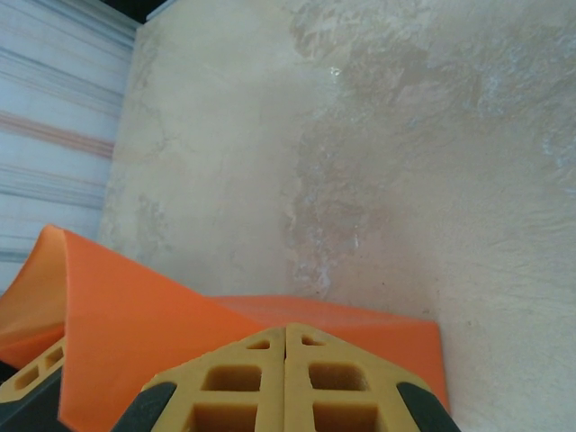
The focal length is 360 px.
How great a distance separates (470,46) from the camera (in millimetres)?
241

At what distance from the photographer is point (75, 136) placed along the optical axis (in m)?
0.669

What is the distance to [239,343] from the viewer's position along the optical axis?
8.0cm

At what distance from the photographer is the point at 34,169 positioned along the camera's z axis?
2.061 ft

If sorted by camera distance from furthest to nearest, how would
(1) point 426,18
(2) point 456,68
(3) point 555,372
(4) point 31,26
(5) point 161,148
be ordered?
(4) point 31,26, (5) point 161,148, (1) point 426,18, (2) point 456,68, (3) point 555,372

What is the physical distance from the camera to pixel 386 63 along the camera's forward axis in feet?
0.938

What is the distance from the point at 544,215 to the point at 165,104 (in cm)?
52.1

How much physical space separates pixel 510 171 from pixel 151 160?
1.612 ft

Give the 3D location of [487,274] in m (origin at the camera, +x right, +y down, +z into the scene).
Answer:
(0.121, 0.037, 0.212)

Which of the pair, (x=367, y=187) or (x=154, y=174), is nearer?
(x=367, y=187)

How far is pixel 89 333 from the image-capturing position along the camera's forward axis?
95 millimetres

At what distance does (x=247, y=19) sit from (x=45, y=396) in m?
0.434

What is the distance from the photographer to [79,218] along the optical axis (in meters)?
0.684

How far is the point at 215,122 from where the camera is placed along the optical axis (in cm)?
44.7

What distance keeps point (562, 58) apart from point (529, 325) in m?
0.154

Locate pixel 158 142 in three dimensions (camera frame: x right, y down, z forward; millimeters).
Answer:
(-198, -111, 550)

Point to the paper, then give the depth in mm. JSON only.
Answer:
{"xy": [136, 334], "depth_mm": 100}

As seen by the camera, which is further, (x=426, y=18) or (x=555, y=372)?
(x=426, y=18)
